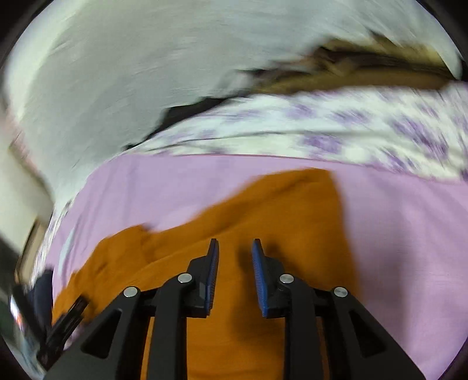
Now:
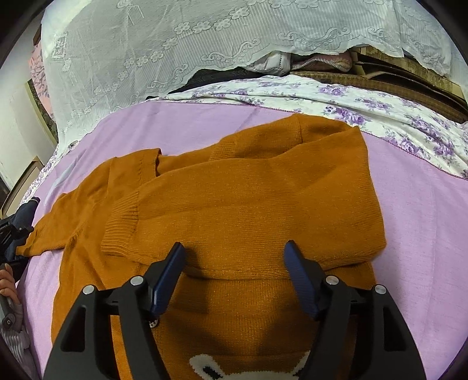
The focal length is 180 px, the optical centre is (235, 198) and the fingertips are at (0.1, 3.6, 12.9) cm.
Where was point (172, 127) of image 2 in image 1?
[153, 188]
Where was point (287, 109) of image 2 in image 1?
[258, 153]
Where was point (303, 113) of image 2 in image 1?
[275, 155]
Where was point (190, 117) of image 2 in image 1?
[167, 175]
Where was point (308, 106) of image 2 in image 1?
[278, 143]
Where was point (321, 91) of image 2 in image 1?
[291, 116]
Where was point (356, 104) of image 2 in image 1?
[331, 125]
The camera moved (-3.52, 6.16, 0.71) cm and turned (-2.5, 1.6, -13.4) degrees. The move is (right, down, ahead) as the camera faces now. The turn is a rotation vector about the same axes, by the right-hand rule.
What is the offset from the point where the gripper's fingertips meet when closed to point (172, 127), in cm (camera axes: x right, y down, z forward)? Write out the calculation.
In image 1: (153, 188)
Lens distortion: too large to triangulate
Depth by eye ~ 28.5 cm
Right of the camera ~ -11.1 cm
Down from the camera ~ -12.5 cm
From the fingertips = (right, down, depth) - fingertips = (-11.1, -12.5, 28.5) - (0.1, 3.6, 12.9) = (-11.2, -16.1, 15.6) cm
Is that point where the fingertips would close? no
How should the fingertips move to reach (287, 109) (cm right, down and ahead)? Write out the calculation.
In image 1: (258, 153)
Lens distortion: too large to triangulate
Depth by eye ~ 22.2 cm
Right of the camera ~ 7.2 cm
Down from the camera ~ -12.5 cm
From the fingertips = (right, down, depth) - fingertips = (7.2, -12.5, 22.2) - (0.1, 3.6, 12.9) = (7.1, -16.1, 9.3) cm
Is that point where the fingertips would close? no
